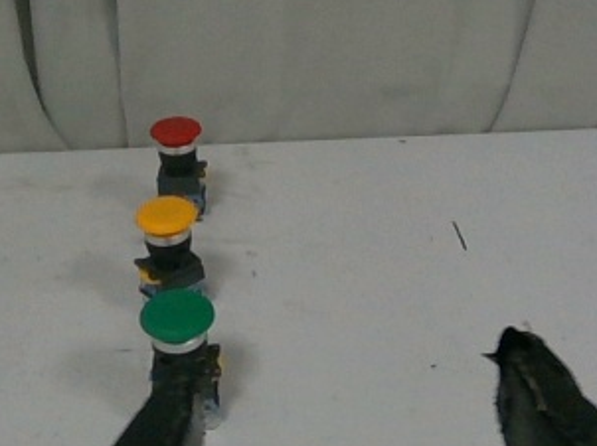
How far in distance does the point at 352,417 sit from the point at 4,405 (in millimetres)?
202

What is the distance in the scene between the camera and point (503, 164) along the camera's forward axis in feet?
2.261

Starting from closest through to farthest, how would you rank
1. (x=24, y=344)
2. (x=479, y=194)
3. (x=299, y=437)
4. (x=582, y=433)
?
1. (x=582, y=433)
2. (x=299, y=437)
3. (x=24, y=344)
4. (x=479, y=194)

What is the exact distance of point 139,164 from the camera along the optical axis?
27.15 inches

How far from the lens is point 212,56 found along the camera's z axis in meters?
0.652

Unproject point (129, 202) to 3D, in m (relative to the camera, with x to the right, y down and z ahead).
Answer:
(-0.138, -0.017, 0.635)

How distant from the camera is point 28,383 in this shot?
467 millimetres

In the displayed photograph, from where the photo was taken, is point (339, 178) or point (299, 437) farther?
point (339, 178)

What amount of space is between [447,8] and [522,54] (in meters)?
0.083

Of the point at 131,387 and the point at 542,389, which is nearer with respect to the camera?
the point at 542,389

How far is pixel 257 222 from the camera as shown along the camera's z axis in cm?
61.3

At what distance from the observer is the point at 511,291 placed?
54.4 cm

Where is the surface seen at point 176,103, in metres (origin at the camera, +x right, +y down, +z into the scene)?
(-0.106, -0.105, 0.680)

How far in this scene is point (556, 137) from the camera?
732 mm

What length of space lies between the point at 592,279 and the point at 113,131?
41.3 cm

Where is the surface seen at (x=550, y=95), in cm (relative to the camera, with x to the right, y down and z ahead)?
(22.4, -11.4, 71.2)

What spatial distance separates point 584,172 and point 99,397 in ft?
1.451

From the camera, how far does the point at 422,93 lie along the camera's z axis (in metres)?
0.699

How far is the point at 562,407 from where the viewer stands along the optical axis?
87mm

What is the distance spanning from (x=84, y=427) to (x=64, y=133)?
13.11 inches

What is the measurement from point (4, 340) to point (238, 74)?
296 millimetres

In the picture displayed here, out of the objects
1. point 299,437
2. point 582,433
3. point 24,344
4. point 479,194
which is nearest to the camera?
point 582,433

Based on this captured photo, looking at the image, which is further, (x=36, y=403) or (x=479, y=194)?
(x=479, y=194)
